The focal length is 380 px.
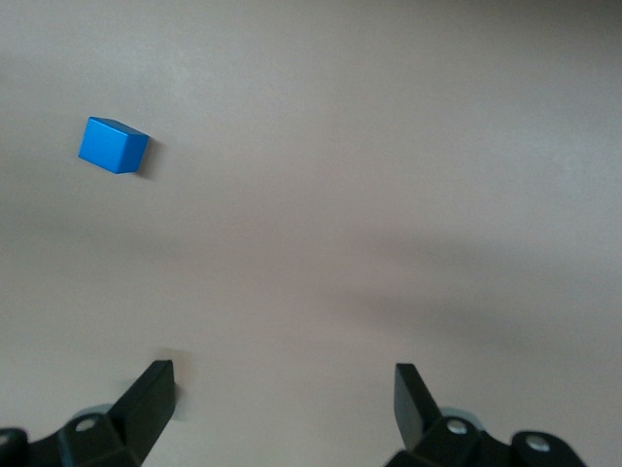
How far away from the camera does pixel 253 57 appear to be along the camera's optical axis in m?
0.447

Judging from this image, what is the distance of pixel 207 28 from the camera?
44.1cm

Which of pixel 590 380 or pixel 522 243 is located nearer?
pixel 522 243

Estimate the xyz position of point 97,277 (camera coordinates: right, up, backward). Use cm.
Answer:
(-29.9, -5.9, -51.8)

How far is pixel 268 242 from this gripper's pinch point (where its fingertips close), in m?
0.339

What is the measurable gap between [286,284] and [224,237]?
0.339ft

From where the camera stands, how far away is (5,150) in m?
0.484

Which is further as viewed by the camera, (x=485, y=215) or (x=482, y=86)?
(x=485, y=215)

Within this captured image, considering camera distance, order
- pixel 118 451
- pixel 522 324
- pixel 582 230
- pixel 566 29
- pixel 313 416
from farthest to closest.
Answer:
1. pixel 313 416
2. pixel 522 324
3. pixel 582 230
4. pixel 566 29
5. pixel 118 451

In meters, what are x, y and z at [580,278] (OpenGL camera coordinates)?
(0.351, -0.057, -0.489)

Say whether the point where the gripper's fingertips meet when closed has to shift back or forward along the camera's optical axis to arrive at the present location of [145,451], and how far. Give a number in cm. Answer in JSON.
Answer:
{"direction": "back", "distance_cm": 4.1}

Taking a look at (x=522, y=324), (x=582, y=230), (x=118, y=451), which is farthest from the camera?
(x=522, y=324)

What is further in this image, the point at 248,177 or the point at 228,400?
the point at 228,400

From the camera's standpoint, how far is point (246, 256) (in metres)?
0.501

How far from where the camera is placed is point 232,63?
449 millimetres

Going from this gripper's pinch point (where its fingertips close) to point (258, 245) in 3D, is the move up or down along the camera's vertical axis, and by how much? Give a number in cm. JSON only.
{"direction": "up", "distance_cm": 4.6}

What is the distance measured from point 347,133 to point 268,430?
1.453 ft

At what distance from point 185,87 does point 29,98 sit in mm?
201

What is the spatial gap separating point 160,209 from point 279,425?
0.357m

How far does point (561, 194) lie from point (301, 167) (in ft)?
1.070

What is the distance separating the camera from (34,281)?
0.523 metres

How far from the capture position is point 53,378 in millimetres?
557

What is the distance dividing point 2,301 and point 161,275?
24.1 centimetres

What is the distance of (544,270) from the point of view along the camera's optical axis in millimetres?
488

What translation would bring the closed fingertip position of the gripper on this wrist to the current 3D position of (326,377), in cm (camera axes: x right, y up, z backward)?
(2.9, -14.5, -37.3)

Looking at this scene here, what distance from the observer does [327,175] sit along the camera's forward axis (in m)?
0.473

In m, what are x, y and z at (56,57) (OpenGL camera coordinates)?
(-0.314, 0.217, -0.456)
